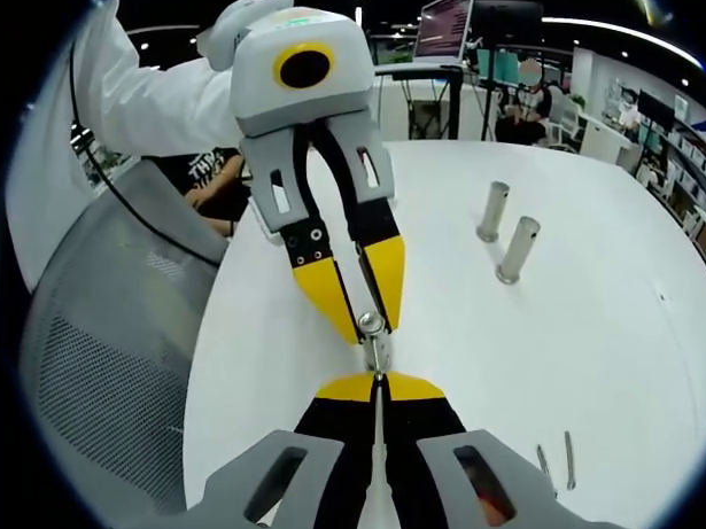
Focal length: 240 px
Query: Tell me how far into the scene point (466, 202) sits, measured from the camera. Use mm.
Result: Roughly 290 millimeters from the viewpoint.
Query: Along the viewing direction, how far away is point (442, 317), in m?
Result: The camera is 0.185 meters from point (442, 317).
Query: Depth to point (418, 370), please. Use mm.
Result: Around 159 millimeters.
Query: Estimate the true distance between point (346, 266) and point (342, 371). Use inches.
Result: Approximately 4.1 inches.
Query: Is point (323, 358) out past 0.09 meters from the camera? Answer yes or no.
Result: yes
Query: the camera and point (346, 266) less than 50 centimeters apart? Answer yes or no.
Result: yes
